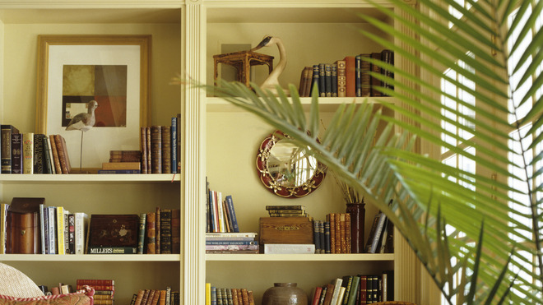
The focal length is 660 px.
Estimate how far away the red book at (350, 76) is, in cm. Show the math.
Endpoints: (349, 56), (351, 97)
Actual size ~ 23.3 cm
Size in pixels = sqrt((351 - 349)**2 + (97 - 56)**2) = 41 px
Distance = focal length * actual size / size in pixels = 660 * 23.3 / 41 = 375.1 cm
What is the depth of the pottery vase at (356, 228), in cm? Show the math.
Endpoints: (355, 203), (355, 253)
Actual size ~ 28.3 cm
Size in pixels = 253 - 203 = 50 px
Distance = focal length * actual size / size in pixels = 660 * 28.3 / 50 = 373.6 cm
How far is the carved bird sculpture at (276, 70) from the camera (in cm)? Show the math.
Endpoints: (262, 39), (275, 89)
Actual size ~ 30.3 cm
Size in pixels = sqrt((275 - 262)**2 + (89 - 39)**2) = 52 px
Distance = focal length * actual size / size in pixels = 660 * 30.3 / 52 = 384.6 cm
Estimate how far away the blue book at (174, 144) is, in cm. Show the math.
Endpoints: (174, 116), (174, 173)
Actual size ~ 31.7 cm
Size in pixels = 173 - 116 = 57 px
Distance = focal length * actual size / size in pixels = 660 * 31.7 / 57 = 367.1 cm
